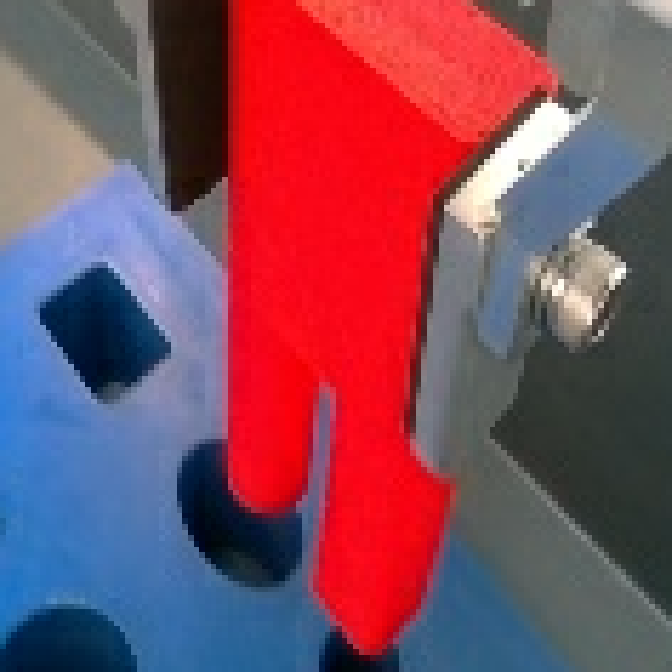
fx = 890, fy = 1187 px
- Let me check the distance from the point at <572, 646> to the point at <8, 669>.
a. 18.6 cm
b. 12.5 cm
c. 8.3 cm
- a
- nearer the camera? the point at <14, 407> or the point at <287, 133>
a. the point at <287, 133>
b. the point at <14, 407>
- a
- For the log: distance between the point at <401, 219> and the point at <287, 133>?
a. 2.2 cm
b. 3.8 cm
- a
